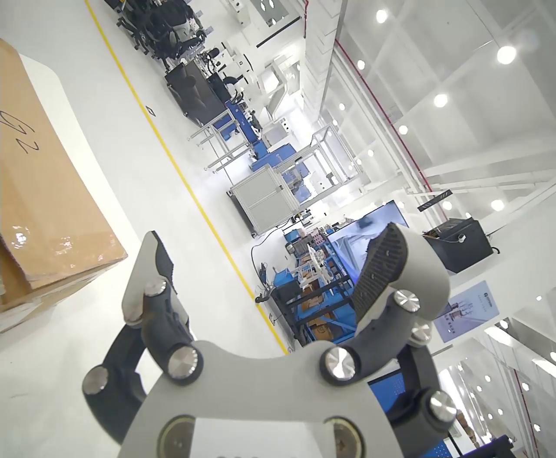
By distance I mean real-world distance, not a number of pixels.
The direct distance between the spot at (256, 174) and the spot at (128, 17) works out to 343.4 cm.
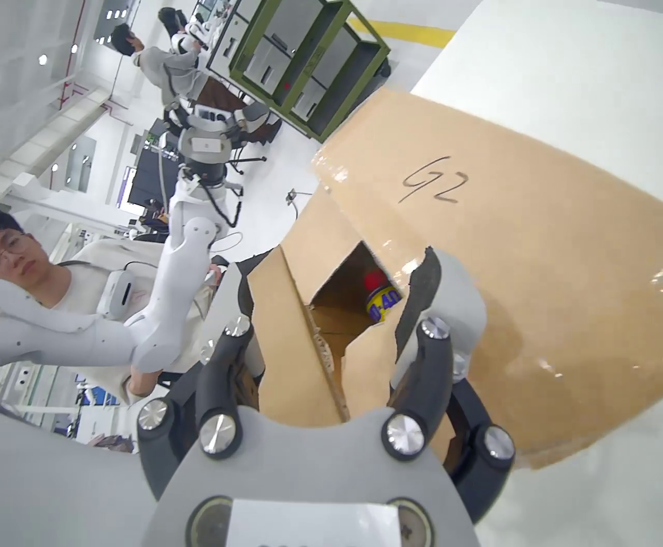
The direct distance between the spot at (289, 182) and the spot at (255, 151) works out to 127.5 cm.
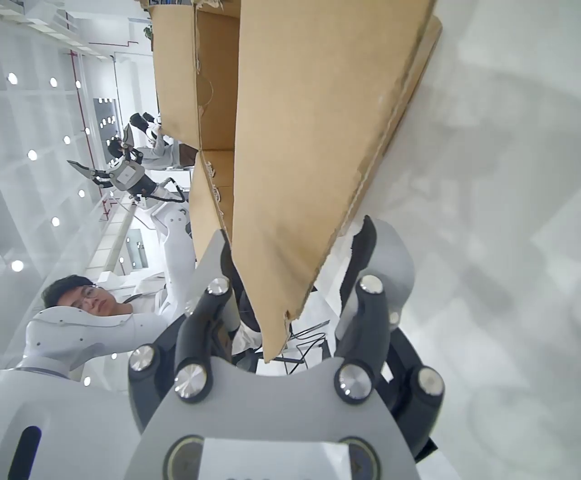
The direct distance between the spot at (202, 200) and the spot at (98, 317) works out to 39.2 cm.
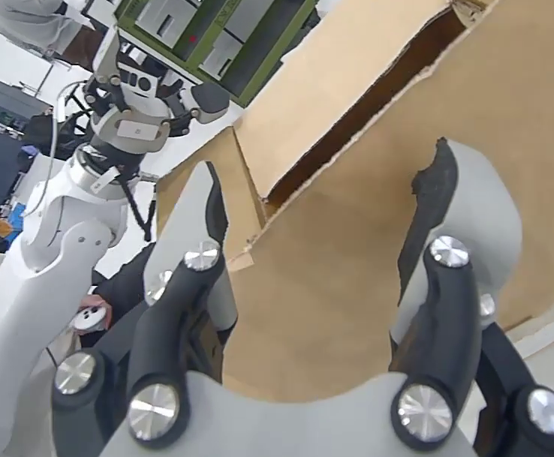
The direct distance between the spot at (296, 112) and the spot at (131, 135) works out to 18.2 cm.
